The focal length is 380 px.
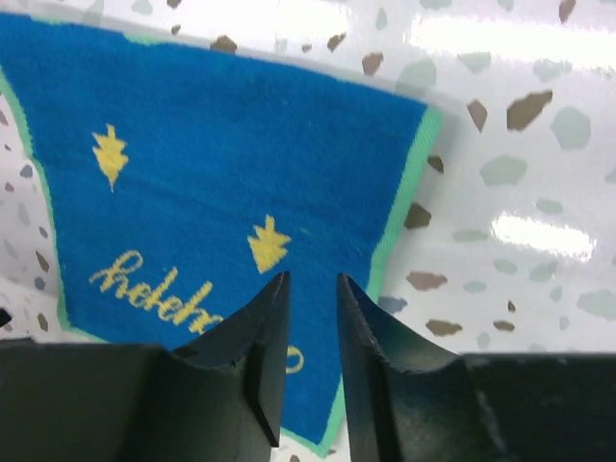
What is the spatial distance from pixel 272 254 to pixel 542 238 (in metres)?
0.143

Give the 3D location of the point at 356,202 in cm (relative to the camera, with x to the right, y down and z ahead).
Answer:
(2.1, -1.8, 19.8)

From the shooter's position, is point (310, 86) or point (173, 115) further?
point (173, 115)

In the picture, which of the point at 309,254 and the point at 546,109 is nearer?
the point at 546,109

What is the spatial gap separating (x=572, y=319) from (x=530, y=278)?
3.0 centimetres

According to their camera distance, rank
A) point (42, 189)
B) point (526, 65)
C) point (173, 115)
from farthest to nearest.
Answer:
point (42, 189), point (173, 115), point (526, 65)

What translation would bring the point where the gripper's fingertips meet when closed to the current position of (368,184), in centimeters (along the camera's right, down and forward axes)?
(2.8, -4.4, 4.1)

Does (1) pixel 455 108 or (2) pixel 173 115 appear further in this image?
(2) pixel 173 115

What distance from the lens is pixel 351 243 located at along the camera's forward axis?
0.684ft

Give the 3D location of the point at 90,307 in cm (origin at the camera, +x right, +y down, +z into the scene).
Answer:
(-18.3, 5.8, 30.6)

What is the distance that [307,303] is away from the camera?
0.234 meters

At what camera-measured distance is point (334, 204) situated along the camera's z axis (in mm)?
203

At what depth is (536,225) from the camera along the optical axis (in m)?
0.179

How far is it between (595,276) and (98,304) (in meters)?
0.333

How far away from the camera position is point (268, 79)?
0.192m

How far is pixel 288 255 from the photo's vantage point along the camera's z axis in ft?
0.735

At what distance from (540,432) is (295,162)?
0.602ft

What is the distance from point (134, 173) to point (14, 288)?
0.688 feet

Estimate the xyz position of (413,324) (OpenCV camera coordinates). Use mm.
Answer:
(57, 51, 220)

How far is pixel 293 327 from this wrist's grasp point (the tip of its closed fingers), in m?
0.105

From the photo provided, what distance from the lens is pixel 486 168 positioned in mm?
177

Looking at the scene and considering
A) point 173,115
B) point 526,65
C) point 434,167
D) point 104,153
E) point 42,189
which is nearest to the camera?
point 526,65

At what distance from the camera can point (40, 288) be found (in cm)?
33.0

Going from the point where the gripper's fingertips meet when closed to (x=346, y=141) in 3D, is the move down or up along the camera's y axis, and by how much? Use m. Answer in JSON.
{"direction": "up", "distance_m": 0.065}

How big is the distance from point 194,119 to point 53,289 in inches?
8.81

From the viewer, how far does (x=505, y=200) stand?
0.179 m

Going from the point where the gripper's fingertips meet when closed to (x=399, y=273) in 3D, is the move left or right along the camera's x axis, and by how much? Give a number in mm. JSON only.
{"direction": "right", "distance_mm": 48}
